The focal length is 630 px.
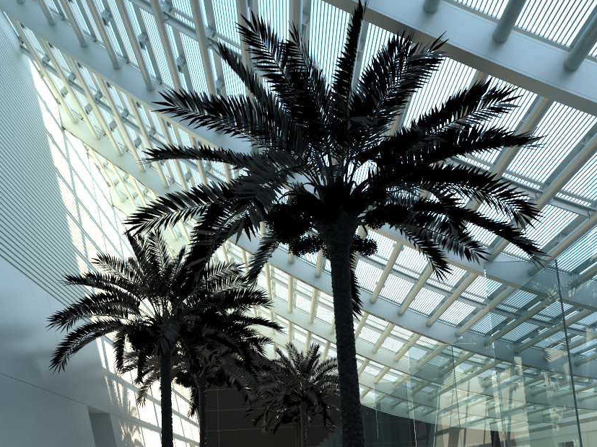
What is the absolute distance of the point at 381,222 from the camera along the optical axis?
7771 millimetres

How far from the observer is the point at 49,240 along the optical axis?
15.9 meters

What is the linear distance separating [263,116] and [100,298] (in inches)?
305

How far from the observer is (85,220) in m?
21.0

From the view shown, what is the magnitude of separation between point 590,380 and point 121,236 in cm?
2553

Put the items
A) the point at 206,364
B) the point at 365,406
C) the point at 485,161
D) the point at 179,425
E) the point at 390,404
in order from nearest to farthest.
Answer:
the point at 390,404, the point at 485,161, the point at 365,406, the point at 206,364, the point at 179,425

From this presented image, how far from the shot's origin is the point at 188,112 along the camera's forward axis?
791cm

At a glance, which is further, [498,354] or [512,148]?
[512,148]

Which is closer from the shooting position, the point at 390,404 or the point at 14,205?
the point at 390,404

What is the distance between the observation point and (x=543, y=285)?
14.2 ft

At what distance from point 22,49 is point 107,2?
6.80 metres

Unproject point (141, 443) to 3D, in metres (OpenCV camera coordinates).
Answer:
(-4.98, 6.87, 19.04)

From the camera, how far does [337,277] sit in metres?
7.88

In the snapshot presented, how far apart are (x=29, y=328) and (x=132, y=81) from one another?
6282 mm

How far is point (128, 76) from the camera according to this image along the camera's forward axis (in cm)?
1550

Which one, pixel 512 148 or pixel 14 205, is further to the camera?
pixel 14 205

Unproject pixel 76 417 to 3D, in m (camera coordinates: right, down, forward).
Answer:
(-4.94, 4.24, 13.44)

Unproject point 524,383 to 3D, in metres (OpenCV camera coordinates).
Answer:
(1.51, 1.05, 4.08)

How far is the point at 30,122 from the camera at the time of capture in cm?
1780

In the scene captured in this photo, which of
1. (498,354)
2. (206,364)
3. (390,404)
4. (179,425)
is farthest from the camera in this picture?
(179,425)

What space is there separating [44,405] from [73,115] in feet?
40.3

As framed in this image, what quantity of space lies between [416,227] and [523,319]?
5191mm

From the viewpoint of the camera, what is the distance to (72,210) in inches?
769
